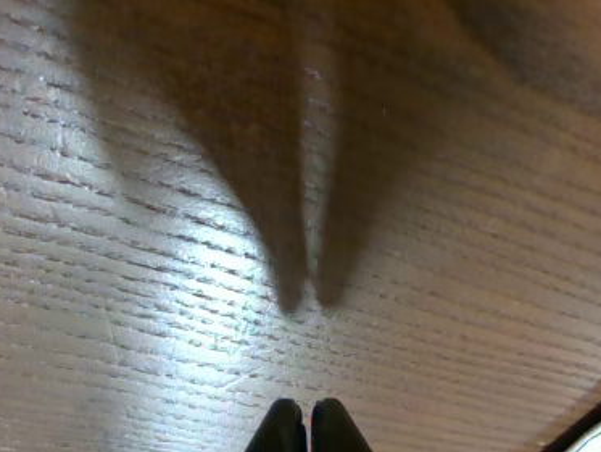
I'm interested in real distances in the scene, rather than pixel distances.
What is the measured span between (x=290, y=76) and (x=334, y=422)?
0.053 m

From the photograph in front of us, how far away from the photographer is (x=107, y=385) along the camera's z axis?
4.33 inches

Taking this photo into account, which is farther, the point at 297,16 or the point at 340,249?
the point at 340,249

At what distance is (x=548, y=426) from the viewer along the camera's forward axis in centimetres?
13.5

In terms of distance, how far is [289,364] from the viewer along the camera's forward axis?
111 mm

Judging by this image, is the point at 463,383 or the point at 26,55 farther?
the point at 463,383

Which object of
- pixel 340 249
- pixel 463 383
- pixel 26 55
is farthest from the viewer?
pixel 463 383

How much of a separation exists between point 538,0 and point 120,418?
114mm

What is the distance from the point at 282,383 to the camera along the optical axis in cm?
11.5

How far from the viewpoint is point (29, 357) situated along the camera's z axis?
0.104 meters

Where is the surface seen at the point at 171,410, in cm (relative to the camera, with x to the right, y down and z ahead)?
(-2.9, 4.2, 11.7)

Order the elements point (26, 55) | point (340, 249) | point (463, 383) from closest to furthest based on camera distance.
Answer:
point (26, 55) < point (340, 249) < point (463, 383)

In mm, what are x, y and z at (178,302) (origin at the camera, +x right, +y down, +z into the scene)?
(-23, 14, 99)

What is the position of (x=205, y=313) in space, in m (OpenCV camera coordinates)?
(-0.018, 0.017, 0.101)

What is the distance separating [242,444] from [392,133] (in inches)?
3.39

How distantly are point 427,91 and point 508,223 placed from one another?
0.103 ft

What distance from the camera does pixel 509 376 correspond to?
120 mm

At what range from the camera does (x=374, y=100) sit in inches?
3.11

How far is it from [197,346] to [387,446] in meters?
0.061

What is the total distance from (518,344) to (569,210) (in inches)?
1.38

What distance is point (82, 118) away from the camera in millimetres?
77

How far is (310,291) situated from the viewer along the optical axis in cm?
10.0

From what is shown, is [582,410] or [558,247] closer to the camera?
[558,247]
